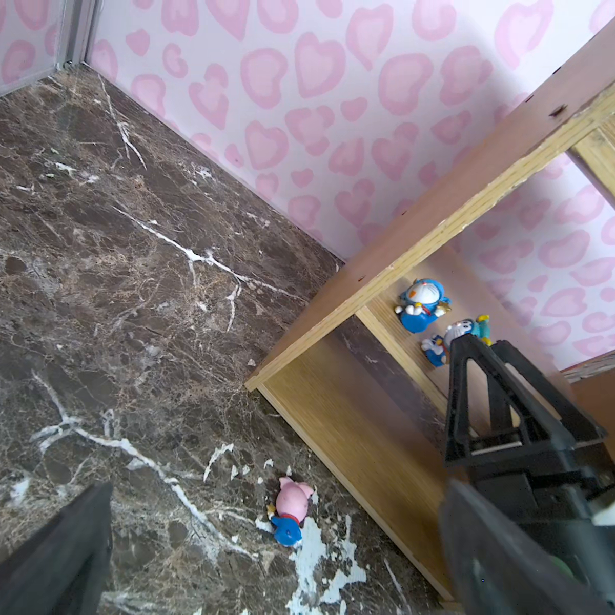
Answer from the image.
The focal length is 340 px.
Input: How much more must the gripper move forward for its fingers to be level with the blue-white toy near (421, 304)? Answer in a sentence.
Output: To be level with the blue-white toy near (421, 304), the gripper must still advance 18.2 cm.
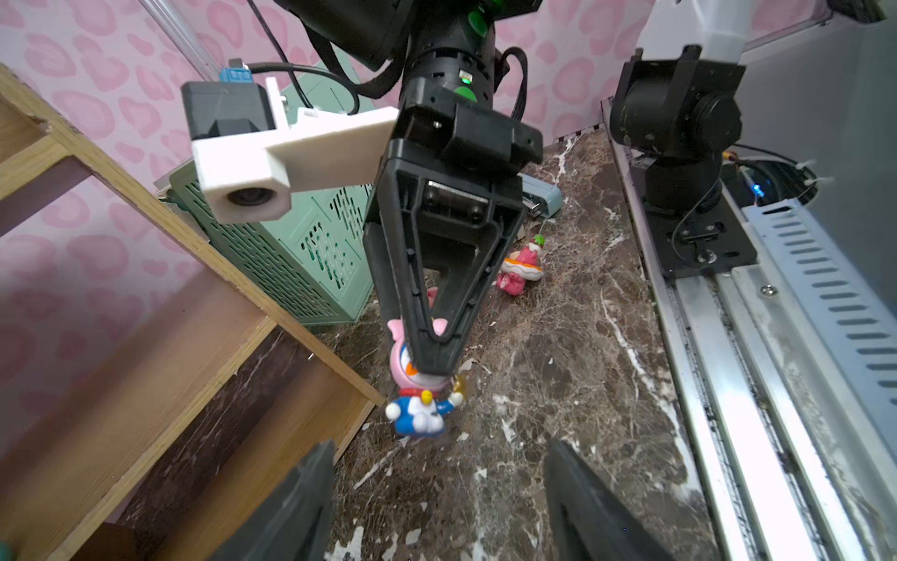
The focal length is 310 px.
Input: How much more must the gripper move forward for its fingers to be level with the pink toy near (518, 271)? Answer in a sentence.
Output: To be level with the pink toy near (518, 271), the gripper must still advance 25.4 cm.
